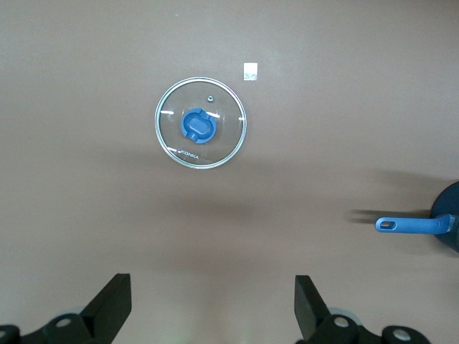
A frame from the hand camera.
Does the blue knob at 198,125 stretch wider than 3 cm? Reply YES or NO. YES.
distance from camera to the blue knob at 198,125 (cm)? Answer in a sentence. The blue knob at 198,125 appears at a camera distance of 47.9 cm.
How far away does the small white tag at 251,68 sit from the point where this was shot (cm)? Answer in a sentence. The distance between the lens and the small white tag at 251,68 is 51.1 cm.
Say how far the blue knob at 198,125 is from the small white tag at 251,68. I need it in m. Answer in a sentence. A straight line from the blue knob at 198,125 to the small white tag at 251,68 would be 0.149 m long.
